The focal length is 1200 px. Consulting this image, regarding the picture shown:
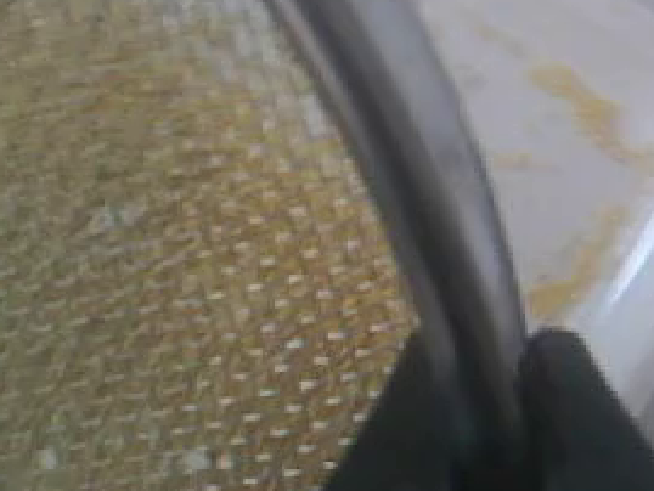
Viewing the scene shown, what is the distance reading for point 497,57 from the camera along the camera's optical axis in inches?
7.96

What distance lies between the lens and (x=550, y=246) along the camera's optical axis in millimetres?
207

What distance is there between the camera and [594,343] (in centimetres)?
20.8

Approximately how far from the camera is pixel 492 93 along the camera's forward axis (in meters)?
0.20

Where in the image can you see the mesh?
[64,210]

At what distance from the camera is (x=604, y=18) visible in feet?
0.64

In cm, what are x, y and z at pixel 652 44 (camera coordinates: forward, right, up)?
(19.5, 5.5, 3.3)

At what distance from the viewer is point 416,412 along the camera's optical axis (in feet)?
0.33

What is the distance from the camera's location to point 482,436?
10.2cm

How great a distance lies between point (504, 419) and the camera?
101 millimetres
